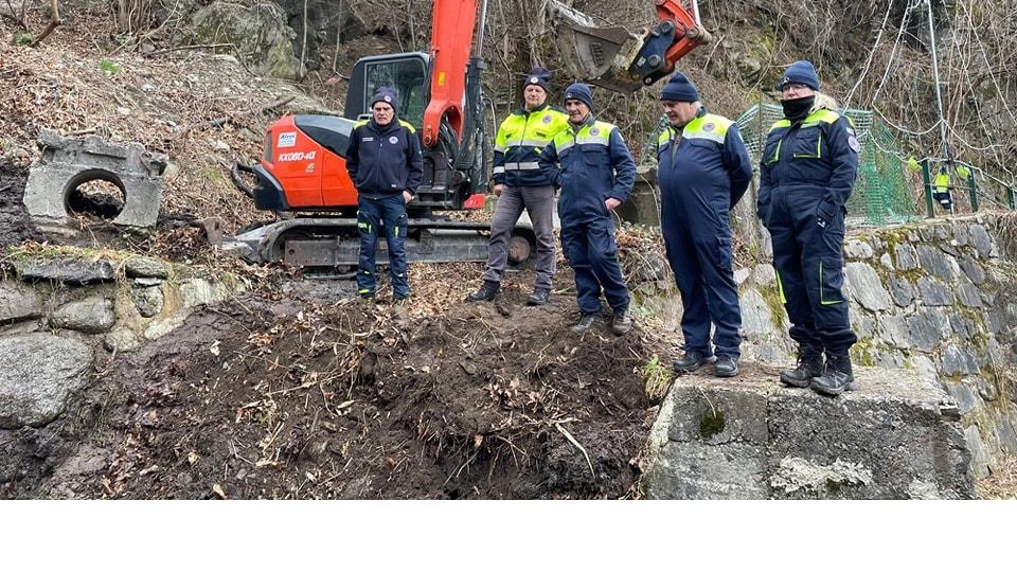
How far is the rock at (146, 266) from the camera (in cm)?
571.9
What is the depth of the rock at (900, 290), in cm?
921.9
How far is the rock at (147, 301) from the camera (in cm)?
565.6
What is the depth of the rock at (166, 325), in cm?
562.9
